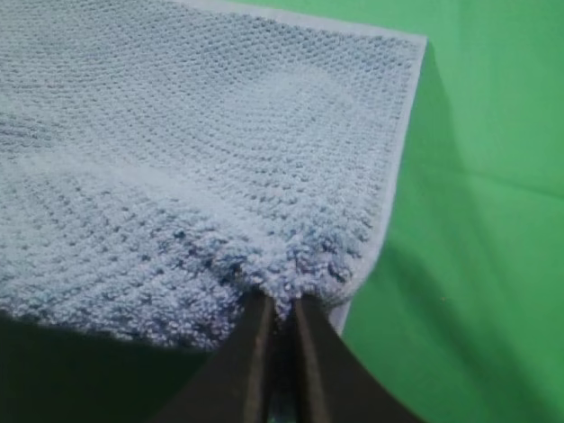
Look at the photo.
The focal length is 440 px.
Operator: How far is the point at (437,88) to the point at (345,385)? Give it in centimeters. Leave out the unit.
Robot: 33.7
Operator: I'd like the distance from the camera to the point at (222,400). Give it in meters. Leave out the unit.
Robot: 0.073
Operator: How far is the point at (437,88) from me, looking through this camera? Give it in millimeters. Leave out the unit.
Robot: 366
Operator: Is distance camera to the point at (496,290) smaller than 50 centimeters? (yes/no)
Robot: yes
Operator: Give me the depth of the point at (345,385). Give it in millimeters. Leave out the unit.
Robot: 78
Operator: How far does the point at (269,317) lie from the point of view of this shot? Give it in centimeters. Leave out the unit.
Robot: 10.7
